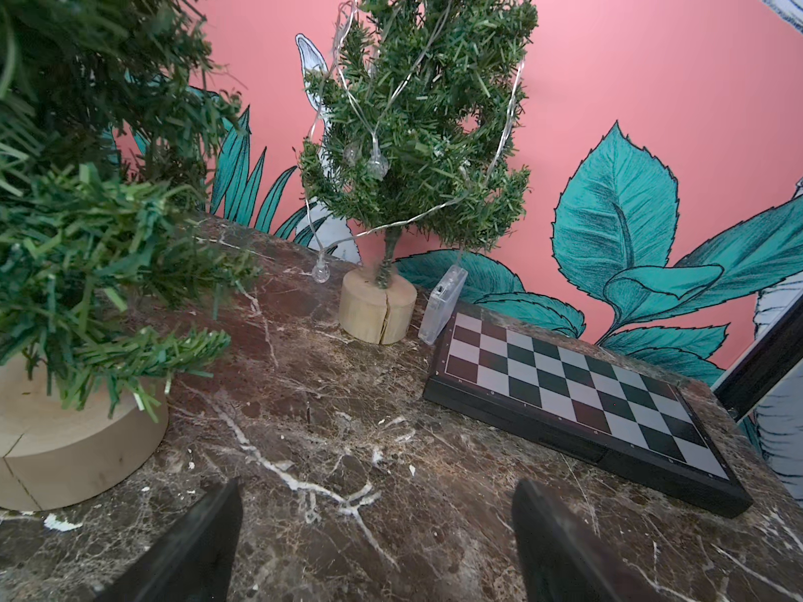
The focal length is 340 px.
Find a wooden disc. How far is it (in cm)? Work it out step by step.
Location: (374, 310)
Edge pixels: (340, 300), (411, 313)
Apparent size = sqrt((411 - 340)**2 + (313 - 300)**2) = 72 px
True size ~ 8.7 cm
Distance from the camera = focal length * true size / apparent size = 340 * 8.7 / 72 = 41.1 cm
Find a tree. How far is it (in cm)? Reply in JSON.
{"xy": [447, 46], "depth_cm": 25.3}
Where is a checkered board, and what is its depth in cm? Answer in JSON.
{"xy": [608, 415], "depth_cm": 33.5}
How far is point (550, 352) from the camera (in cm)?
41.1
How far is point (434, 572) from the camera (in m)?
0.22
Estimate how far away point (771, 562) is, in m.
0.27
